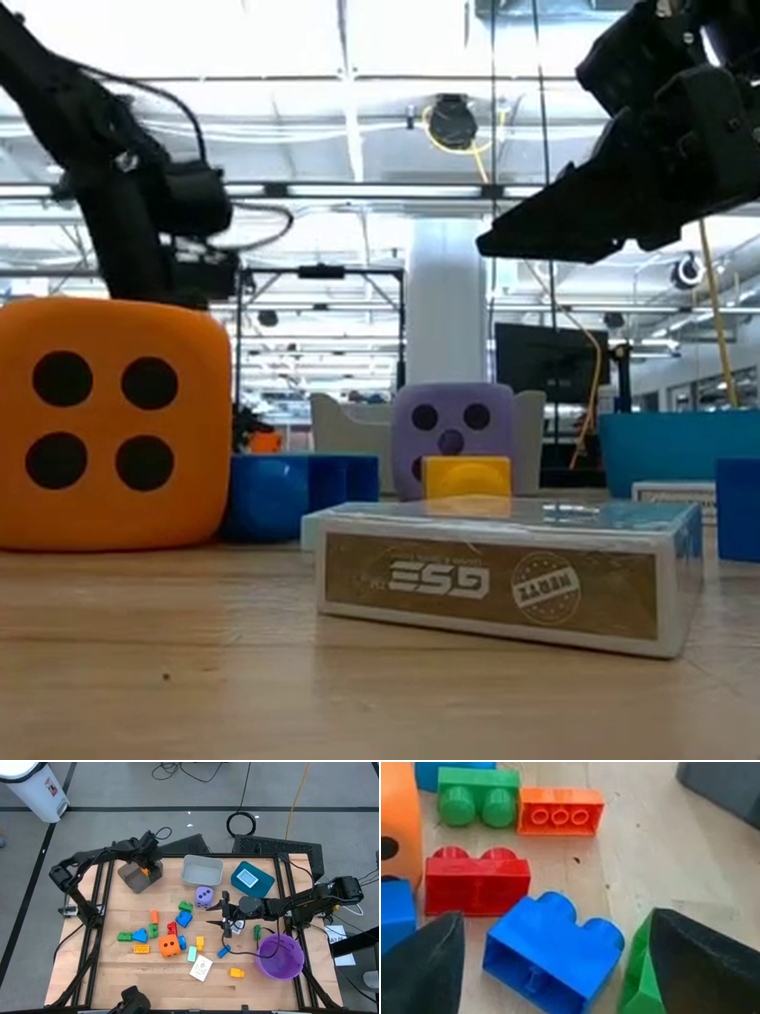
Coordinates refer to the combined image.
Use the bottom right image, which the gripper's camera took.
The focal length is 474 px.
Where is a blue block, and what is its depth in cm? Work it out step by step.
Pixel: (550, 953)
Edges: (497, 921), (604, 984)
Size in the image = √((604 − 497)² + (984 − 921)²) = 124 px
True size ≈ 6.4 cm
Distance from the camera = focal length × true size / size in the image = 474 × 6.4 / 124 = 24.5 cm
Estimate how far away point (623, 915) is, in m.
0.315
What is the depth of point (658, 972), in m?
0.100
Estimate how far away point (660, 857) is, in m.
0.367
